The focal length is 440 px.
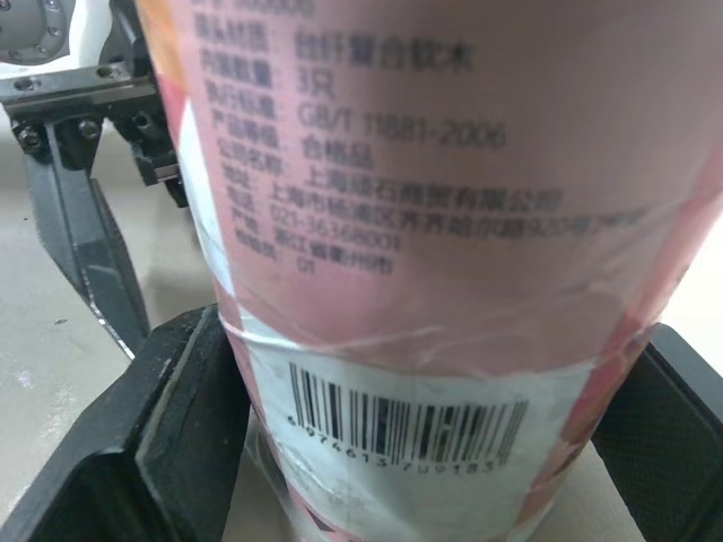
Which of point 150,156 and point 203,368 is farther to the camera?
point 150,156

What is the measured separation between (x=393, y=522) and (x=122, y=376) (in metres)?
0.044

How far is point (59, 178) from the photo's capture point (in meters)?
0.108

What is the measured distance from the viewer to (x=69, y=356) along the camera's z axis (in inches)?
4.08

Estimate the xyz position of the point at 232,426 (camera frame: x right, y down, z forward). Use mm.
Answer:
(-21, 25, 72)

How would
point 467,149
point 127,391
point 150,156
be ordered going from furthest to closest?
1. point 150,156
2. point 127,391
3. point 467,149

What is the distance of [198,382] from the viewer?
0.205 ft

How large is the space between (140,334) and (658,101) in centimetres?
9.1

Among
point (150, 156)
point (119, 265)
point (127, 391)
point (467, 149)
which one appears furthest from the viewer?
point (150, 156)

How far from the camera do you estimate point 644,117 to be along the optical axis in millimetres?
38

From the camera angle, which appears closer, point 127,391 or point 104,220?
point 127,391

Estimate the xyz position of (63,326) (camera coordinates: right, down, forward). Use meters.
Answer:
(-0.075, 0.014, 0.110)

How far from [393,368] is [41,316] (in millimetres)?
106

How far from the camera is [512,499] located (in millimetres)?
61

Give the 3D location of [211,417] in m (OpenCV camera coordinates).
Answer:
(-0.022, 0.022, 0.065)

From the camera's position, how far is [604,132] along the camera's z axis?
1.48 inches

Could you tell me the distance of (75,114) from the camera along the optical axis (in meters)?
0.114

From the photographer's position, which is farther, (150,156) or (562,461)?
(150,156)

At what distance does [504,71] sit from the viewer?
0.035 meters

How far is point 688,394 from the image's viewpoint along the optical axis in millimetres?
60

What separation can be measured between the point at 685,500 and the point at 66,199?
0.440ft
